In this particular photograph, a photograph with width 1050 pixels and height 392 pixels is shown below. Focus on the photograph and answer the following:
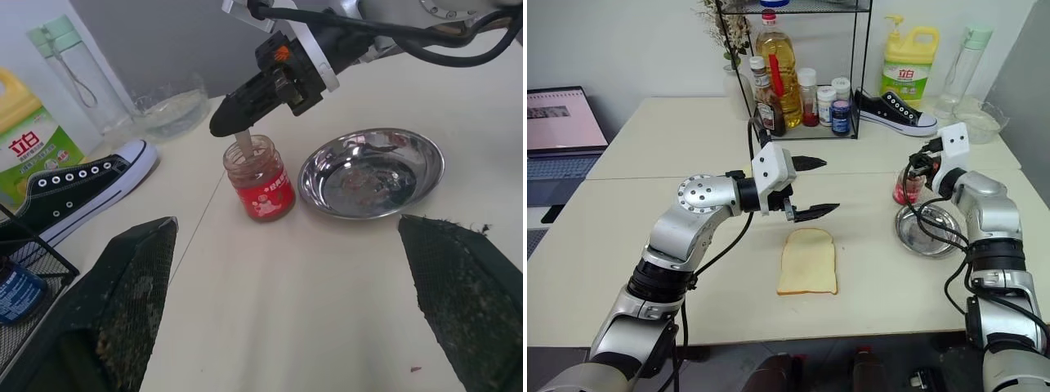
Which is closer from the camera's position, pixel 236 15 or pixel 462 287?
pixel 462 287

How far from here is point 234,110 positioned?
0.873 feet

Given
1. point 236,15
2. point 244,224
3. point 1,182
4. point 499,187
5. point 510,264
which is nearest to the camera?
point 510,264

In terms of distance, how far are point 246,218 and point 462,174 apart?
22.3cm

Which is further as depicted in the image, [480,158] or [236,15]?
[480,158]

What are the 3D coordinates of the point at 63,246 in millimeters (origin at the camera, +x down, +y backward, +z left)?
(67, -442, 275)

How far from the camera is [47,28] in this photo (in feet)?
1.586

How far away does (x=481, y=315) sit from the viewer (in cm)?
6.4

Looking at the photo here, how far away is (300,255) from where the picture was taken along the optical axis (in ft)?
0.994

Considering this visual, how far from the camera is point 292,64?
0.234 metres

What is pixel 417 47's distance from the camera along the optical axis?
216 millimetres

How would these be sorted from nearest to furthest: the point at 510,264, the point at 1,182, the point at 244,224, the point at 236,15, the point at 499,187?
the point at 510,264 < the point at 236,15 < the point at 499,187 < the point at 244,224 < the point at 1,182

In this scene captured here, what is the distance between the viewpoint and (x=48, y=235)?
0.438 metres

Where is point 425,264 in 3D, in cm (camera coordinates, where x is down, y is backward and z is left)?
(1.8, -8.6, -4.4)

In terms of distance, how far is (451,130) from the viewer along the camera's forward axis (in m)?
0.353

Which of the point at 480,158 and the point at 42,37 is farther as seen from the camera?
the point at 42,37

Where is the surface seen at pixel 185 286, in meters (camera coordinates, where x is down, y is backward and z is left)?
(0.088, -0.317, 0.075)

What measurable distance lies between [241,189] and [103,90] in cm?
39.4

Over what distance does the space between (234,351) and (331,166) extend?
212 mm

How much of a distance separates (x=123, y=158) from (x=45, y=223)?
0.137m

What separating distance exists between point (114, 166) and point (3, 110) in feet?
0.545

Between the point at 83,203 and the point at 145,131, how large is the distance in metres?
0.189

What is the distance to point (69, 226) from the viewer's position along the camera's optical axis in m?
0.454
